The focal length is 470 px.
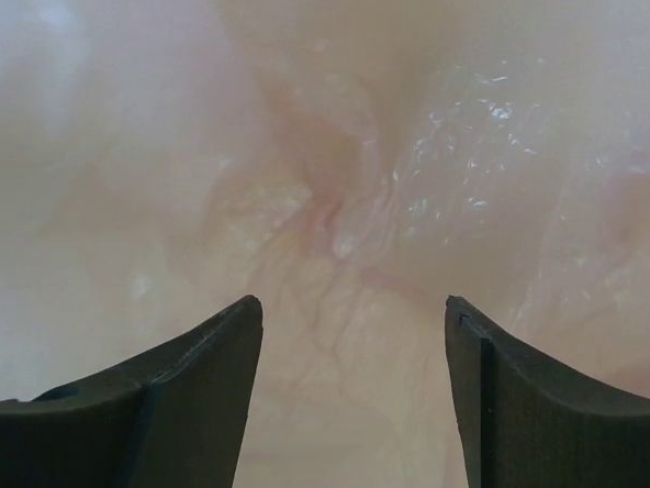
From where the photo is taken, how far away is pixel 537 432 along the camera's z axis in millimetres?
70

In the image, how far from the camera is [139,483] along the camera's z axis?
0.078m

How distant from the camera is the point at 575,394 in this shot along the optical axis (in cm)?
7.0

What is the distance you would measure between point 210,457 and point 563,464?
0.079 m

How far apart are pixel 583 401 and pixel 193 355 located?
0.239 ft

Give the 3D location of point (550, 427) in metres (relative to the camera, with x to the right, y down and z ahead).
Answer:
(0.033, 0.026, 0.065)

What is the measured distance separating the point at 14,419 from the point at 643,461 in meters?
0.065

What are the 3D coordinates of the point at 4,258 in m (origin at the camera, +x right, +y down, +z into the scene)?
(-0.109, 0.005, 0.171)

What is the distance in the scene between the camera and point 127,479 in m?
0.074

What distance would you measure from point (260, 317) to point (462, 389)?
6.8 cm

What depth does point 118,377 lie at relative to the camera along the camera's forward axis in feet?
0.287

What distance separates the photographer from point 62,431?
6.0 cm

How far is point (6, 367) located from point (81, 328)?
2.7 cm

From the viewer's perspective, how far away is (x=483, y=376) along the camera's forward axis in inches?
4.06

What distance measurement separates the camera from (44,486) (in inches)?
2.32

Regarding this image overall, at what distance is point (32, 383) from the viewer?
0.533ft

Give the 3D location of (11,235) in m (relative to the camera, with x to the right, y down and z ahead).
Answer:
(-0.107, -0.003, 0.173)

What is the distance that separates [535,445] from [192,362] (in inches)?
2.61
